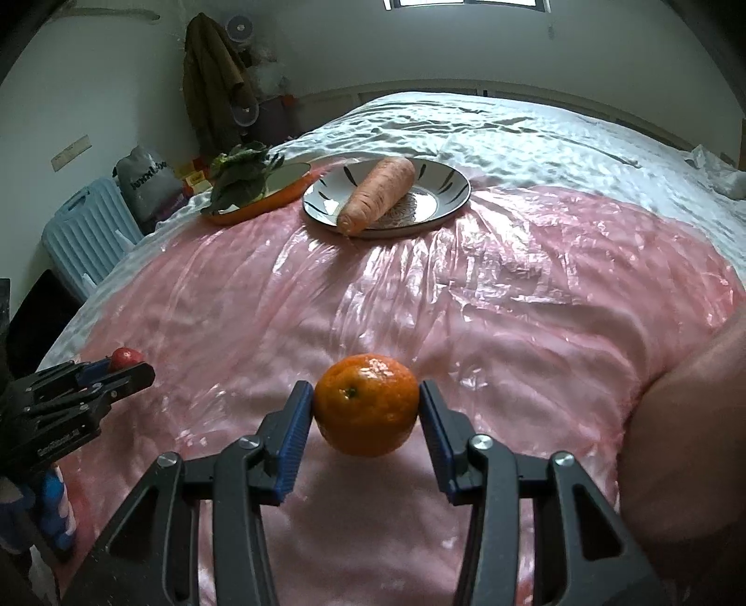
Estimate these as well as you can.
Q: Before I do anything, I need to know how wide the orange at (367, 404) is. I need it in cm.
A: Around 4.0 centimetres.
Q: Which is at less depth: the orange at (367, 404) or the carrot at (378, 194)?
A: The orange.
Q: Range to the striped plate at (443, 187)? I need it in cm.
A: Around 31.8 centimetres.
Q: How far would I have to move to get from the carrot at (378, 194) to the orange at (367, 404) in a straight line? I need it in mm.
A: Around 215 millimetres.
